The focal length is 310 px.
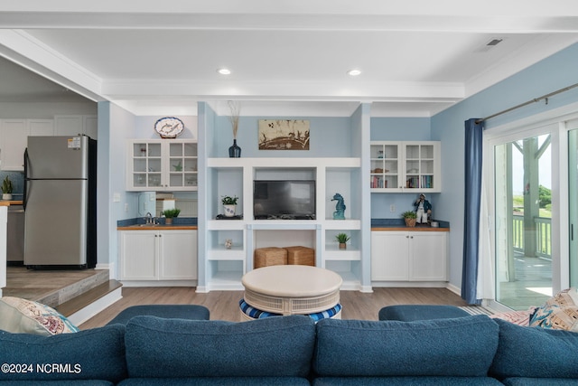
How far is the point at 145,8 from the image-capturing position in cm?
199

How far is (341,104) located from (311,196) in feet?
4.57

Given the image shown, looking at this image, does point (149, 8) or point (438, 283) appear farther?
point (438, 283)

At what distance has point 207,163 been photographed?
4.14 meters

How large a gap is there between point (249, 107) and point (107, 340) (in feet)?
12.9

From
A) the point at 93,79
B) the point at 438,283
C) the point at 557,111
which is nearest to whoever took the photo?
the point at 557,111

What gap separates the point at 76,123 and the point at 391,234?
15.6 ft

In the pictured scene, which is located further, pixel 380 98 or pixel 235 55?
pixel 380 98

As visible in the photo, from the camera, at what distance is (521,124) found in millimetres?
3016

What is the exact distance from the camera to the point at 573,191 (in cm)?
262

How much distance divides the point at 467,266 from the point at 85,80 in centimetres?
480

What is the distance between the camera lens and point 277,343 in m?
1.08

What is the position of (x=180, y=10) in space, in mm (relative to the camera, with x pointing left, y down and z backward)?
(695, -1166, -2000)

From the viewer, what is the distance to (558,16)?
1973 mm

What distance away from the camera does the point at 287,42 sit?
283 cm

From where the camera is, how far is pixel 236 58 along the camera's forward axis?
319 centimetres

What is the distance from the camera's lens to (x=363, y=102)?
4066 mm

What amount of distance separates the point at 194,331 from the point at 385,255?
11.9 ft

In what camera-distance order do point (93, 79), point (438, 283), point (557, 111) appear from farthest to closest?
point (438, 283) → point (93, 79) → point (557, 111)

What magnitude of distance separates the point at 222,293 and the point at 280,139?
91.8 inches

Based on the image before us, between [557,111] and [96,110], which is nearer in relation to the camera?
[557,111]

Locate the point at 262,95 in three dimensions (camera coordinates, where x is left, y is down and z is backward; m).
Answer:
(0.33, -1.20, -3.85)

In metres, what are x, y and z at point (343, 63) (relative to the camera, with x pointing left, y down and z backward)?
(-0.58, -1.37, -3.32)
